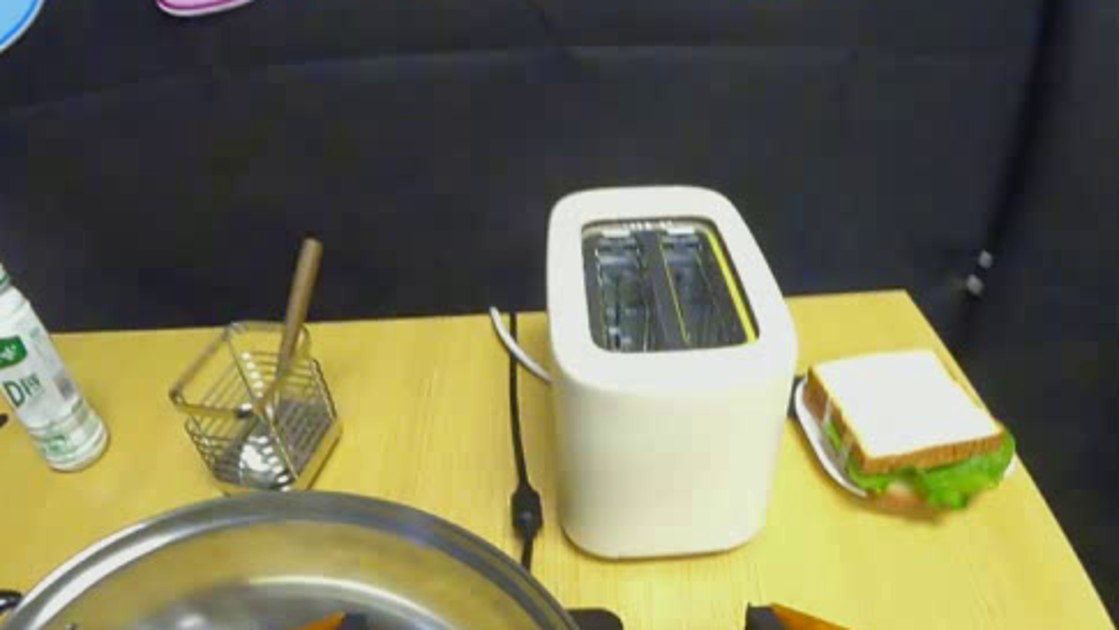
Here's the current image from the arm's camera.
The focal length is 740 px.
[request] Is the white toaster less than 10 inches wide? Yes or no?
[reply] Yes
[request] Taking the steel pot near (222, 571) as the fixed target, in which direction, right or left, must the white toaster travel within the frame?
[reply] Left
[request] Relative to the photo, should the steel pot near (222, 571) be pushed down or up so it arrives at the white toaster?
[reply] Up
